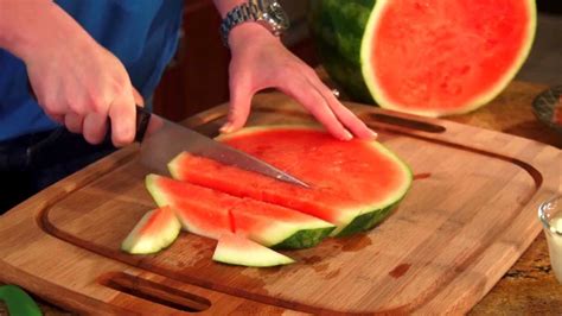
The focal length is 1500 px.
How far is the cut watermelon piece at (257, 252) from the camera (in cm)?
142.1
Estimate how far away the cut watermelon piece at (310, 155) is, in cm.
156.0
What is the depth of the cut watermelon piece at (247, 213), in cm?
148.3
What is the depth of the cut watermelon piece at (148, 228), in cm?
145.6
